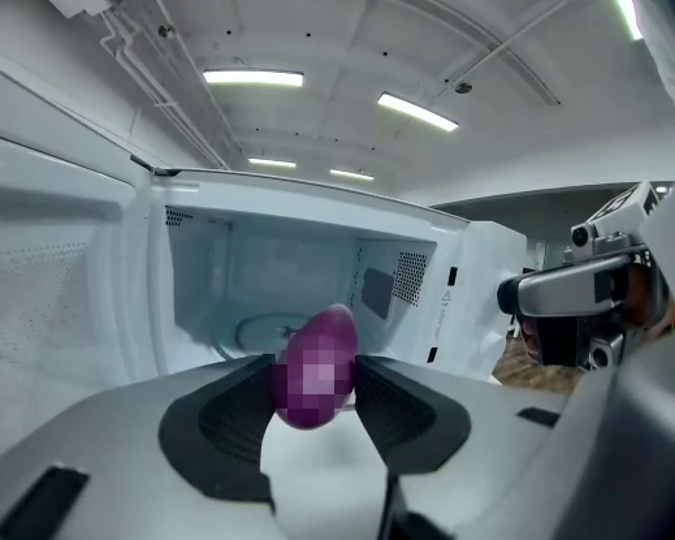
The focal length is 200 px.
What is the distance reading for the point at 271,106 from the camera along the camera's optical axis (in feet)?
10.545

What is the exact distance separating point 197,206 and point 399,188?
250.59 inches

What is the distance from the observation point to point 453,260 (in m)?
0.219

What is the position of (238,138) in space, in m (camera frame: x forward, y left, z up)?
(4.454, 2.707, 3.716)

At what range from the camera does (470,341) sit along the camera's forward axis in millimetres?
222

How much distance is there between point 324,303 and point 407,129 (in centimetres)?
487.2

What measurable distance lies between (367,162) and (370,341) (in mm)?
6273

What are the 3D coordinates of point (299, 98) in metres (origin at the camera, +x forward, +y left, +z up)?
(3.002, 0.654, 3.327)

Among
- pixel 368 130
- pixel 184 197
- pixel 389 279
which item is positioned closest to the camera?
pixel 184 197

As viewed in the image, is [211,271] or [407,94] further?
[407,94]

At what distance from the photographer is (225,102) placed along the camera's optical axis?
112.37 inches

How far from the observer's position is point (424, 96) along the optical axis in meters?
2.587

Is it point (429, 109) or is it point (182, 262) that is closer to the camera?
point (182, 262)

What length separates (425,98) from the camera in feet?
8.586

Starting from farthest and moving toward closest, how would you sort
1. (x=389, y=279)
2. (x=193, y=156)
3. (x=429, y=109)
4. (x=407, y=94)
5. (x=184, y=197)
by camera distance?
(x=193, y=156), (x=407, y=94), (x=429, y=109), (x=389, y=279), (x=184, y=197)

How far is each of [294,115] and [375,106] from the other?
1.763m

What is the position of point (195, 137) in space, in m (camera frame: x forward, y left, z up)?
(2.723, 2.644, 2.546)

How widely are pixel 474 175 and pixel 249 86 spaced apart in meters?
4.523

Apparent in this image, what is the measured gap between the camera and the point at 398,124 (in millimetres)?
3622

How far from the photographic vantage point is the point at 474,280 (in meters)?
0.216

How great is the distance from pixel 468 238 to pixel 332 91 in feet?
13.477

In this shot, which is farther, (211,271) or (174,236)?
(211,271)

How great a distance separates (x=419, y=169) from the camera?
15.679ft
